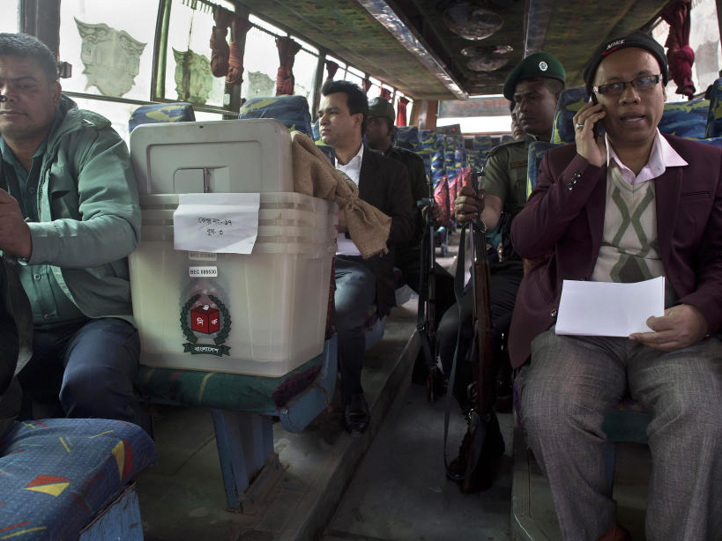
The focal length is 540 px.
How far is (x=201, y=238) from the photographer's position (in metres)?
1.31

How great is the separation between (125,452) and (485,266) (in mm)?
1201

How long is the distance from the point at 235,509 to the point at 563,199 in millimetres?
1290

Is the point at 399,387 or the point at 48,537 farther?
the point at 399,387

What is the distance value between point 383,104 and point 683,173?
233 cm

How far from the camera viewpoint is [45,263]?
1.26 m

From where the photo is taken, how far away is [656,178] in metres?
1.50

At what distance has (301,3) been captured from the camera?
21.3 ft

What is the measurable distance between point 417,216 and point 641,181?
5.17 feet

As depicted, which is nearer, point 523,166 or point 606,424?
point 606,424

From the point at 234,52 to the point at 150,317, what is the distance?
16.1 feet

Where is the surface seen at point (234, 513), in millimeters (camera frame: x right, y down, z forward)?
(-376, 719, 1589)

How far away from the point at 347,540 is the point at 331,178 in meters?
1.12

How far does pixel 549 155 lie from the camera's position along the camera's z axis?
170 centimetres

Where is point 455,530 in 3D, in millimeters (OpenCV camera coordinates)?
(296, 821, 1723)

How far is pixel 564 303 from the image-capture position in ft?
4.80

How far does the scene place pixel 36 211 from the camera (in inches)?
57.4

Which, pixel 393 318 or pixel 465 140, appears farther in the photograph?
pixel 465 140

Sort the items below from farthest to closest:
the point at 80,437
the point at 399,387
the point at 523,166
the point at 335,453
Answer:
the point at 399,387, the point at 523,166, the point at 335,453, the point at 80,437

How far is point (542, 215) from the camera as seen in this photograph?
154 cm

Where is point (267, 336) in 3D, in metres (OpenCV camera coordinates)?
(-0.23, 0.16, 1.33)

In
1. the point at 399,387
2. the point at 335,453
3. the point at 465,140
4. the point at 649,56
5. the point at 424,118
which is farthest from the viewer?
the point at 424,118

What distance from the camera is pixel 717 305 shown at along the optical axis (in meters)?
1.34
